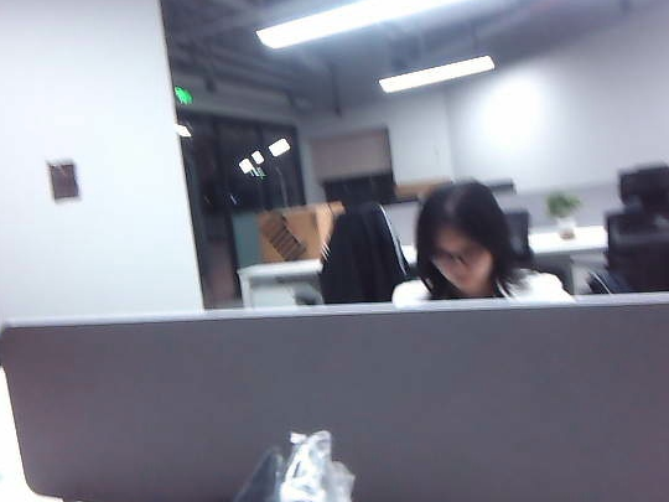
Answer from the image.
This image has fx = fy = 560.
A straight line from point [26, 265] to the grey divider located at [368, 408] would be 2.3 m long.
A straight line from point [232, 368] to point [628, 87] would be 5.4 m long.
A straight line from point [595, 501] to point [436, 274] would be 0.9 m long.
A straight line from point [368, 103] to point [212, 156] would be 1.9 m long.
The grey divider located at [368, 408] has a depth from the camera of 0.7 m.
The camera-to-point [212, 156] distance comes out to 5.8 m.
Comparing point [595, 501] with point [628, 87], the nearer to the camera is point [595, 501].
